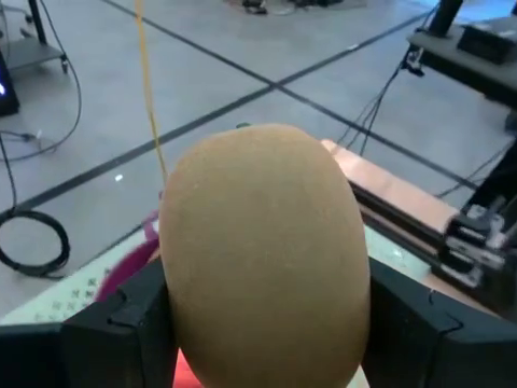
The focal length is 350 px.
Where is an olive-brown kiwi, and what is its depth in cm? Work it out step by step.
Position in the image: (260, 248)
Edges: (159, 255), (367, 255)
Apparent size = 367 - 159 = 208 px
Real size ≈ 4.6 cm
Distance from the camera = focal length * real size / apparent size = 350 * 4.6 / 208 = 7.7 cm
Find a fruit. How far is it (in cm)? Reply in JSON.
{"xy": [179, 291], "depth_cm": 7.4}
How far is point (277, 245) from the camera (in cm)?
7.1
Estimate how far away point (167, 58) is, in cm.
286.3
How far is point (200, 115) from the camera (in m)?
2.311
